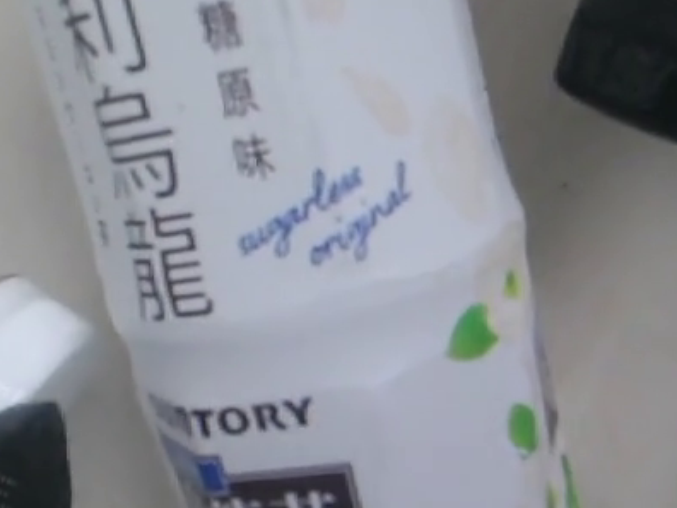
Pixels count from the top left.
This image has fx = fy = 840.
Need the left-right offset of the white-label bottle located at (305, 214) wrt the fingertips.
Left by 1.3cm

